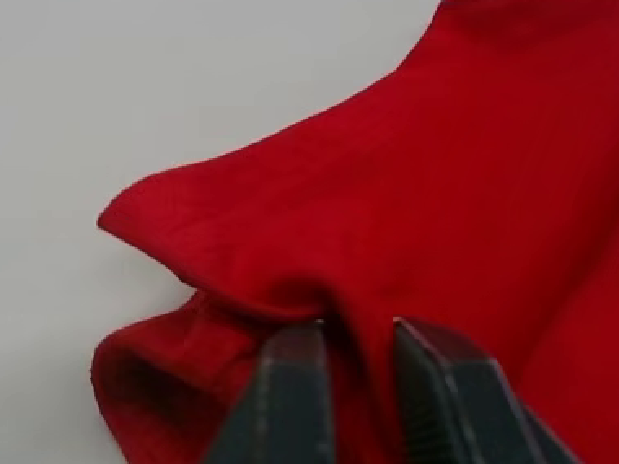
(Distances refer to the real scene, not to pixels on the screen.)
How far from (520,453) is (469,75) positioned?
4.33 inches

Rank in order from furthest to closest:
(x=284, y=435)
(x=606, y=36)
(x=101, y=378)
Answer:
(x=606, y=36)
(x=101, y=378)
(x=284, y=435)

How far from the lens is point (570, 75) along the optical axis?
0.490 feet

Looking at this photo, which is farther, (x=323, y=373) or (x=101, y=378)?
(x=101, y=378)

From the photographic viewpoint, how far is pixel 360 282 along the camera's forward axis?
102mm

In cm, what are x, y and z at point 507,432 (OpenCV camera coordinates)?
(2.0, 2.0, 6.5)

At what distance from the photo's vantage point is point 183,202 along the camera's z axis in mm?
120

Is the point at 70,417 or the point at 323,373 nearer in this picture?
the point at 323,373

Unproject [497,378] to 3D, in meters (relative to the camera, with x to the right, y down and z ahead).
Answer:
(0.021, 0.016, 0.071)

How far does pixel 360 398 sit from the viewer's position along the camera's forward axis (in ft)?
0.304

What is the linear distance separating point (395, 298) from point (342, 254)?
0.44 inches

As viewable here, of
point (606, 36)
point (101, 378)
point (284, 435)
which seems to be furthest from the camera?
point (606, 36)

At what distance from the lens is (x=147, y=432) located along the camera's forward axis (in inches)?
4.10

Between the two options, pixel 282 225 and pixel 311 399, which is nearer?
pixel 311 399

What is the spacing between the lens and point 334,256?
10.6 centimetres

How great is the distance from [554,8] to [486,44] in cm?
1.9

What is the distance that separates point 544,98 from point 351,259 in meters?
0.069

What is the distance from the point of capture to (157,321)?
0.358 feet

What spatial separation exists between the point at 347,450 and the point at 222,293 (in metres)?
0.031

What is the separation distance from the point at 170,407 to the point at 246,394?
4.0cm

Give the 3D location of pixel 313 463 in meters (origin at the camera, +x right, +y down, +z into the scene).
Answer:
(0.000, 0.022, 0.060)

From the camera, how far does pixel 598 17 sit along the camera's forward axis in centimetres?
15.9

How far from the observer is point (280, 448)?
61 mm
